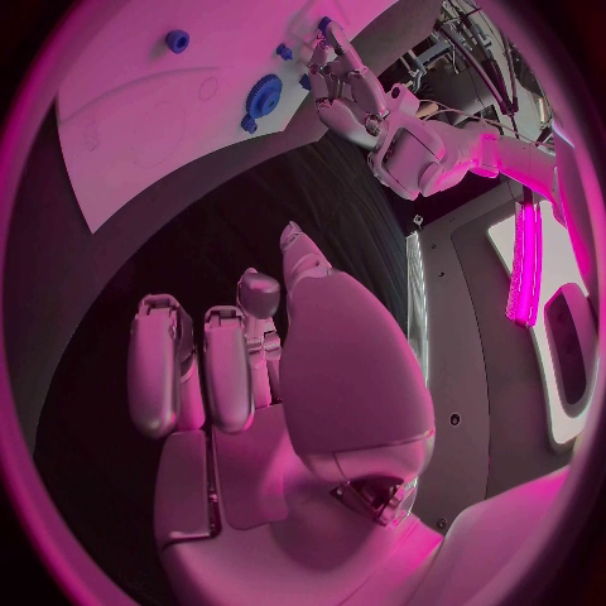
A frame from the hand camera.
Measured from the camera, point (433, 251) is 2.2 meters away.
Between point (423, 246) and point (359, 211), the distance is 1.8 meters.
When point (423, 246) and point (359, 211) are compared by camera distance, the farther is point (423, 246).
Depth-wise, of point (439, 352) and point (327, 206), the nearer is point (327, 206).
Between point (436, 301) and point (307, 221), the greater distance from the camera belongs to point (436, 301).
